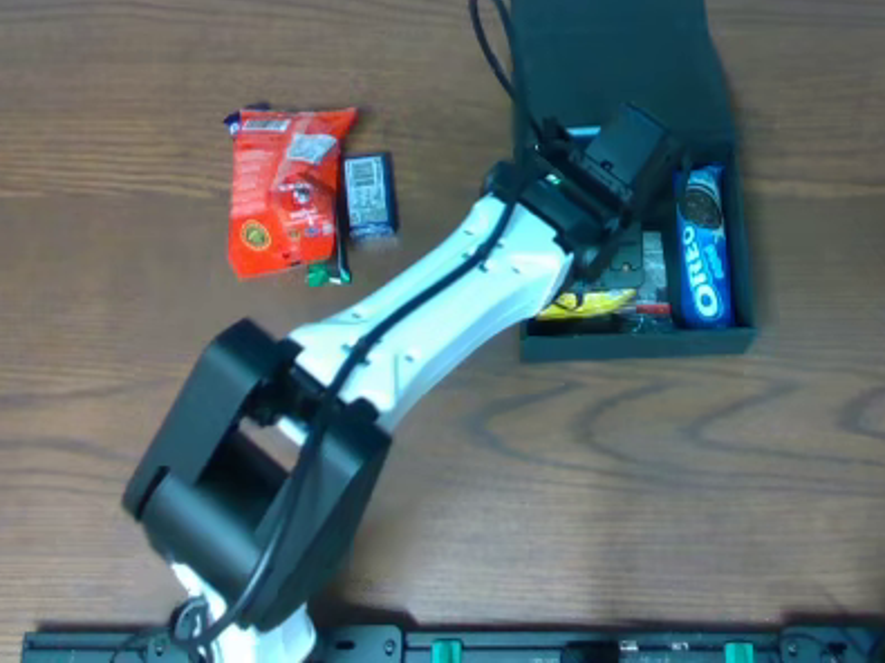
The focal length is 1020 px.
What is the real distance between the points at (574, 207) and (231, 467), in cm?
24.1
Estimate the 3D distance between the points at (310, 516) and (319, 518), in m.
0.004
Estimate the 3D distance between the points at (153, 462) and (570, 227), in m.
0.252
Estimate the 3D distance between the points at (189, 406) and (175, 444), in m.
0.020
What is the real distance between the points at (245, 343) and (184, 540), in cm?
9.6
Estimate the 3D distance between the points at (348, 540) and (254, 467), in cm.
5.8
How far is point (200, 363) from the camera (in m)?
0.451
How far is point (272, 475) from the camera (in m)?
0.484
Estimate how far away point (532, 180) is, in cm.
60.6
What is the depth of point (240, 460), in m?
0.481
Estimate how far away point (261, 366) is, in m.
0.448
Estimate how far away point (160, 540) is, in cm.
47.4
